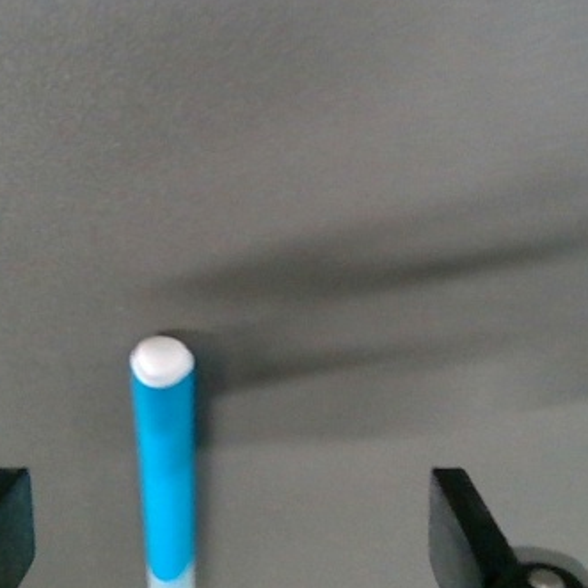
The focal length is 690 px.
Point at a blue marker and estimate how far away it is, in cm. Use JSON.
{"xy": [160, 359], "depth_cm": 17.0}
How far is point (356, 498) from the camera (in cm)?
21.0
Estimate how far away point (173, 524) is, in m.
0.207
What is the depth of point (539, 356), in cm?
17.1
